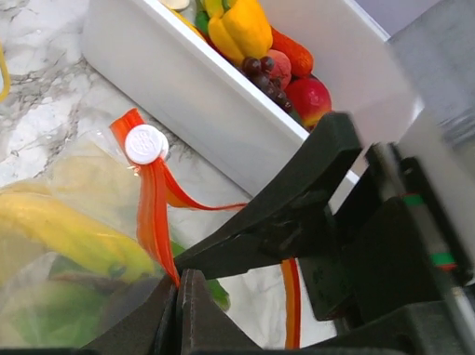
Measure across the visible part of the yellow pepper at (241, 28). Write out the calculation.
True size ~ 8.2 cm
Opposite edges: (208, 35), (268, 24)
Size in pixels = sqrt((268 - 208)**2 + (35 - 24)**2) = 61 px
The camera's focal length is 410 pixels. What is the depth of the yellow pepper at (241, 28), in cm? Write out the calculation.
Distance = focal length * true size / size in pixels = 410 * 8.2 / 61 = 55.1 cm
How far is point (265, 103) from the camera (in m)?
0.384
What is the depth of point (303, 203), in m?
0.176
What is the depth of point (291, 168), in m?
0.176
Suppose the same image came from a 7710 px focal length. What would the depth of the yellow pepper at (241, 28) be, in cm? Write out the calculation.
Distance = focal length * true size / size in pixels = 7710 * 8.2 / 61 = 1036.4 cm
